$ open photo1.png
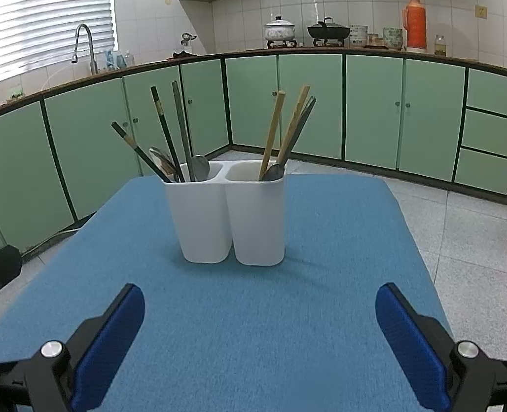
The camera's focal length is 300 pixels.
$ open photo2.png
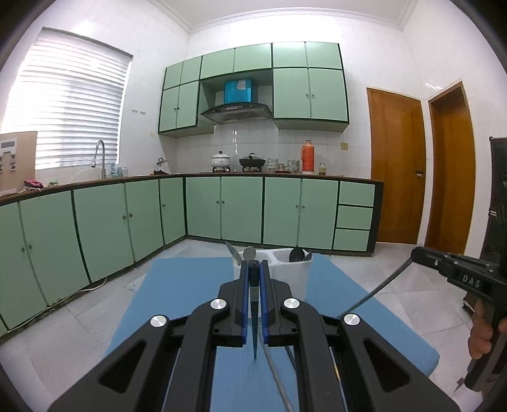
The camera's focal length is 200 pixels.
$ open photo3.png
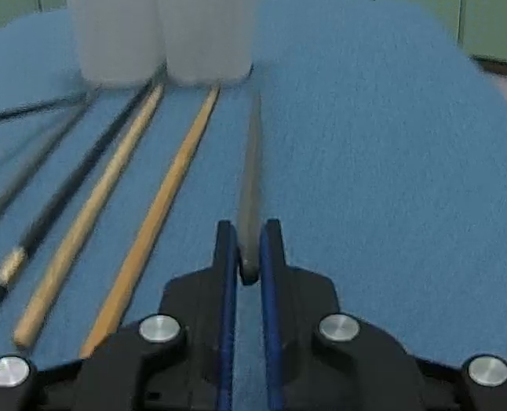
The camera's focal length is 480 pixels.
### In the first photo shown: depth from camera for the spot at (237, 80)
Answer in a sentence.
The camera is separated from the spot at (237, 80) by 82.4 inches.

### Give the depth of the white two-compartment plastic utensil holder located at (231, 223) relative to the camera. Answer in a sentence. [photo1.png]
Seen from the camera, the white two-compartment plastic utensil holder located at (231, 223) lies at a depth of 14.8 inches.

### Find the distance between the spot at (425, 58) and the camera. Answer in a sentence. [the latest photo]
The camera's distance to the spot at (425, 58) comes out to 15.0 inches.

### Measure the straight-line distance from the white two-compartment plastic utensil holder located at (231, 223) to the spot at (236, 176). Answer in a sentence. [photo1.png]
From the white two-compartment plastic utensil holder located at (231, 223) to the spot at (236, 176) it is 2.4 inches.

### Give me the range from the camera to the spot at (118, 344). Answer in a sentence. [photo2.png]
Measured from the camera, the spot at (118, 344) is 8.7 inches away.

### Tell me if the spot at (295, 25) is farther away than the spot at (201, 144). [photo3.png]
Yes

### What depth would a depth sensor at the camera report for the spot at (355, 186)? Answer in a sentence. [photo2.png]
Measured from the camera, the spot at (355, 186) is 64.2 inches away.

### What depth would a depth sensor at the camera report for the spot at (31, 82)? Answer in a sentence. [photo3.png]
The spot at (31, 82) lies at roughly 15.2 inches from the camera.

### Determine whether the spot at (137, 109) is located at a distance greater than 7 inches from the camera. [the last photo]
Yes

